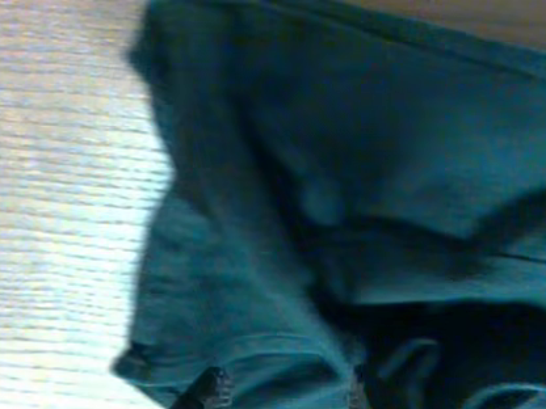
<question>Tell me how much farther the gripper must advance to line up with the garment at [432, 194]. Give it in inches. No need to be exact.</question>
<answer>2</answer>
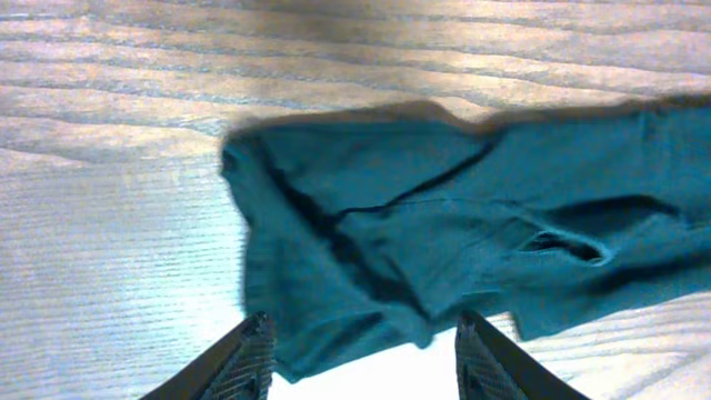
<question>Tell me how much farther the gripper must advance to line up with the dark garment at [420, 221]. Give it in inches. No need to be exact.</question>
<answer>5</answer>
